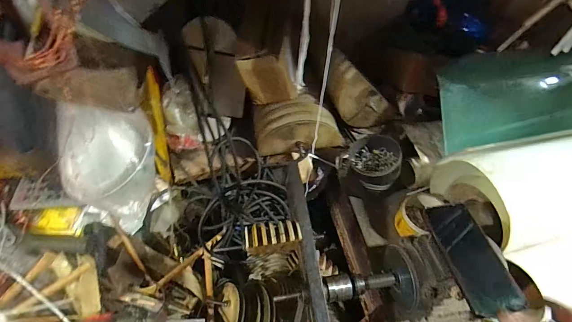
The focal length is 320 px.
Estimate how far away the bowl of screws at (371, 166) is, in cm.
72.0
